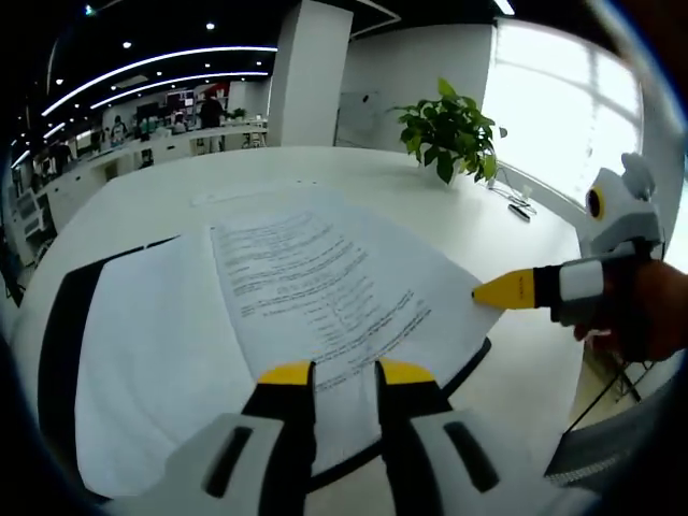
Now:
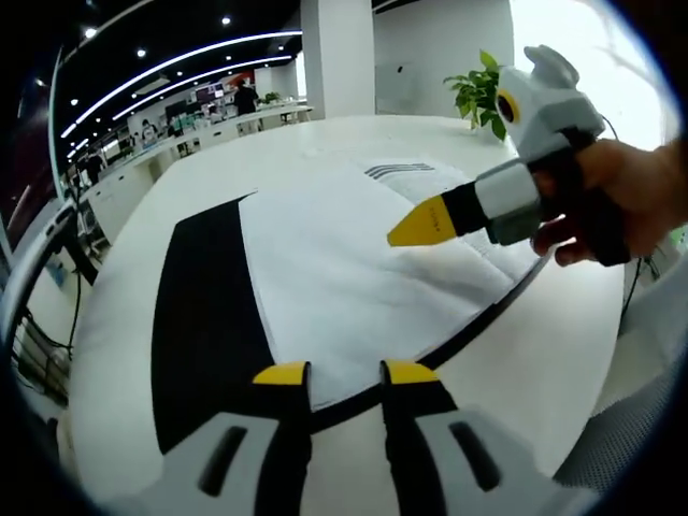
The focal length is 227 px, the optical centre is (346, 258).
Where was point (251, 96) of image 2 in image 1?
[217, 109]
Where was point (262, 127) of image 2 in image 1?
[224, 145]
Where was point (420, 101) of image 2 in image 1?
[379, 134]
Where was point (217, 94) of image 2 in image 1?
[187, 102]
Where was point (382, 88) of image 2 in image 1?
[345, 117]
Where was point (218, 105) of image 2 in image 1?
[187, 114]
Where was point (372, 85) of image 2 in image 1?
[334, 113]
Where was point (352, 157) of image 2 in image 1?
[232, 209]
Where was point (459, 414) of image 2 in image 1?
on the gripper
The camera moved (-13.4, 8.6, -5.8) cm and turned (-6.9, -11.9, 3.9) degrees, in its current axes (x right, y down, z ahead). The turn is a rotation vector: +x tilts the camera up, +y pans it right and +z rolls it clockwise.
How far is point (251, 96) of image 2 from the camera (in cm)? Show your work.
Match in image 1: (217, 109)
Lens distortion: too large to triangulate
Estimated depth: about 319.5 cm
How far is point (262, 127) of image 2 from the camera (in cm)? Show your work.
Match in image 1: (224, 145)
Lens distortion: too large to triangulate
Estimated depth: about 395.6 cm
